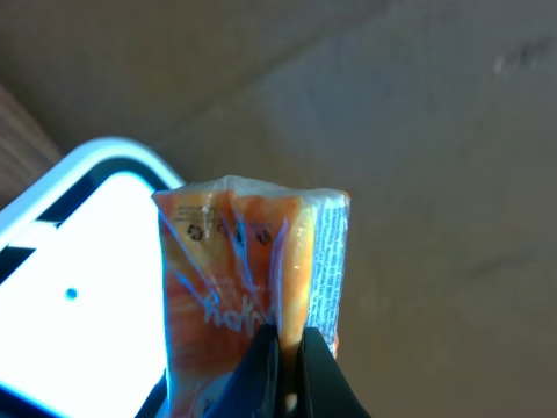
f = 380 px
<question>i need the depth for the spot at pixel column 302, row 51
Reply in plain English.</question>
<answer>About 16.6cm.</answer>
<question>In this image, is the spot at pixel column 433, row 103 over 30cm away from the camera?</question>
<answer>No.</answer>
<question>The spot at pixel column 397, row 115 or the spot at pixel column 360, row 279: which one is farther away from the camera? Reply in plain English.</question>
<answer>The spot at pixel column 360, row 279 is farther.</answer>
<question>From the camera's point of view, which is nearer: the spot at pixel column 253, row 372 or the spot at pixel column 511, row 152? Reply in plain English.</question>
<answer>The spot at pixel column 253, row 372 is the nearer one.</answer>
